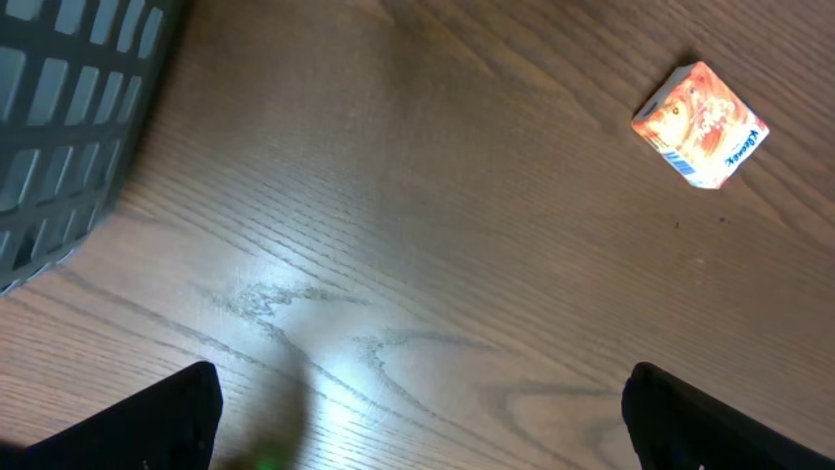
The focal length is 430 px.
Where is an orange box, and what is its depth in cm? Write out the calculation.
Position in the image: (701, 124)
Opposite edges: (659, 87), (740, 164)
Span in pixels = √((740 − 659)² + (164 − 87)²) = 112 px
Real span ≈ 7.5 cm
Depth = focal length × real span / span in pixels = 430 × 7.5 / 112 = 28.8 cm
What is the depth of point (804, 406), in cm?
38.2
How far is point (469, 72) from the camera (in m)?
0.28
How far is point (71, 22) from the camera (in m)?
0.15
